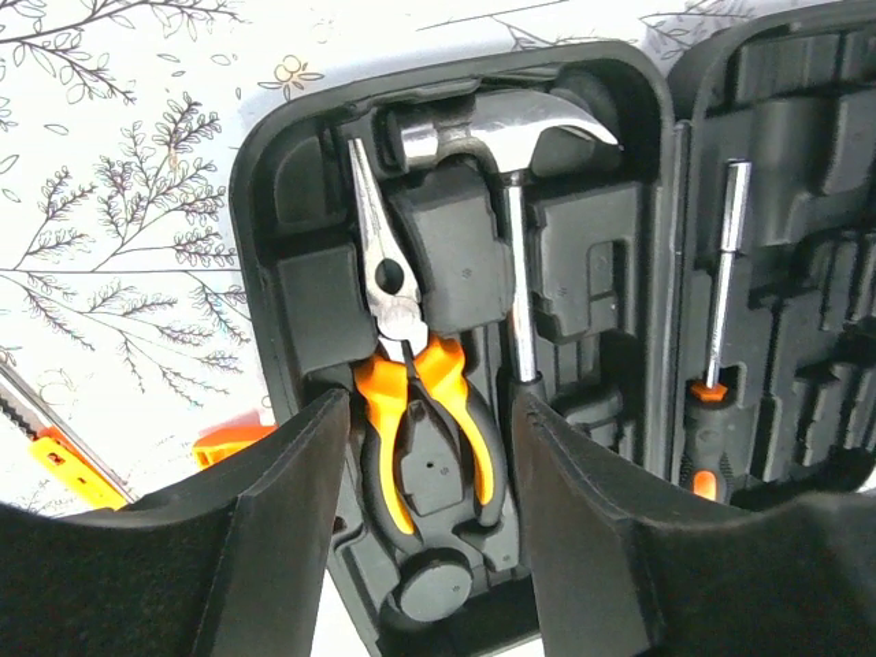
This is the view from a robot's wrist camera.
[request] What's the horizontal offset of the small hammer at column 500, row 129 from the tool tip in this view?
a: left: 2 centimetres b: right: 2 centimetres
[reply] b
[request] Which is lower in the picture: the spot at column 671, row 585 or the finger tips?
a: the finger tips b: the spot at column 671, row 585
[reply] b
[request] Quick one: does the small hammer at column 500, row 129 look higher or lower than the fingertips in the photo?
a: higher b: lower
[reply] a
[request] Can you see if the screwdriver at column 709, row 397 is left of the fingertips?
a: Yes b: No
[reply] b
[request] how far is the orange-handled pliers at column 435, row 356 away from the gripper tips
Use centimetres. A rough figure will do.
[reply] 4 centimetres
